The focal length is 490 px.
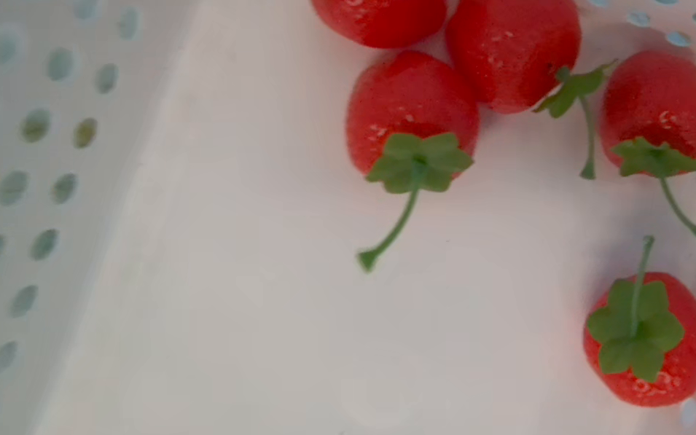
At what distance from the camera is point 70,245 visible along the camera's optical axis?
170mm

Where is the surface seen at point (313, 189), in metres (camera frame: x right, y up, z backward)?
(-0.009, 0.009, -0.170)

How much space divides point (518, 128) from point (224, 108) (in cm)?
9.6

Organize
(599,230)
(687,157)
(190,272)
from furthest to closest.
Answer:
(190,272)
(599,230)
(687,157)

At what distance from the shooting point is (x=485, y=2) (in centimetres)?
13.3

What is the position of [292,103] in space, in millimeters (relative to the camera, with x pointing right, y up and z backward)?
(-16, 35, -170)

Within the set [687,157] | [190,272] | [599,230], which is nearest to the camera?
[687,157]

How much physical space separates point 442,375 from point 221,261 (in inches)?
3.16

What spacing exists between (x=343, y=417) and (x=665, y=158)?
0.129 metres

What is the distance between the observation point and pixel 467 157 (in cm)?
13.7

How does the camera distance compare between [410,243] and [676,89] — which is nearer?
[676,89]

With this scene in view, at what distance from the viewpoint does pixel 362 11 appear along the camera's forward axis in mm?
136

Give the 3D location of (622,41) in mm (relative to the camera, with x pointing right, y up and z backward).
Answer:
(88, 54, -140)

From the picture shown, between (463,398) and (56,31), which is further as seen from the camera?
(463,398)

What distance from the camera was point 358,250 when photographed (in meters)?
0.169

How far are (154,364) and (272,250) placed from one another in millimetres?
49

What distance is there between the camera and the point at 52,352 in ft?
0.590

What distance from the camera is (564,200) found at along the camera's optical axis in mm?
158

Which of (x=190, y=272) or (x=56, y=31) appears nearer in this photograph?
(x=56, y=31)

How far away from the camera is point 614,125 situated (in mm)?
132

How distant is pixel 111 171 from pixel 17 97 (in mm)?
37

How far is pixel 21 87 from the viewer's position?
0.450 feet

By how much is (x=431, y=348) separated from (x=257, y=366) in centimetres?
5.6
